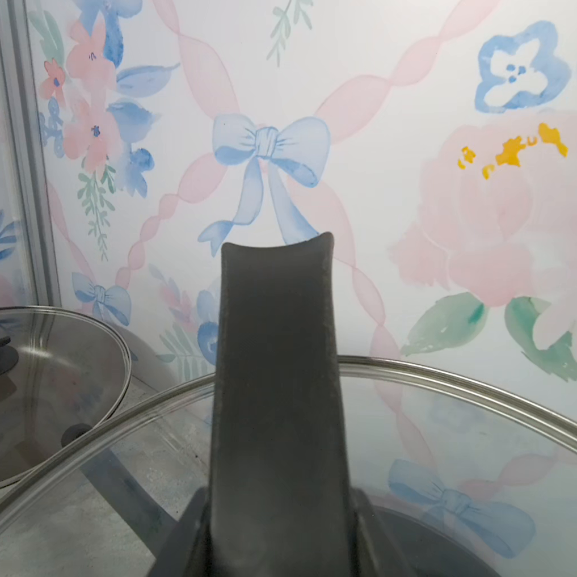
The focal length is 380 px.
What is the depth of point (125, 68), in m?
0.47
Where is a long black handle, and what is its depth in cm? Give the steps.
Position in the image: (273, 394)
Edge pixels: (211, 443), (345, 432)
Size in pixels = √((345 − 211)² + (443 − 432)²) = 134 px
Actual size ≈ 3.2 cm
Depth = focal length × actual size ÷ size in pixels = 380 × 3.2 ÷ 134 = 9.1 cm
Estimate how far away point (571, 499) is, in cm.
36.0
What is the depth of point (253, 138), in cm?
41.6
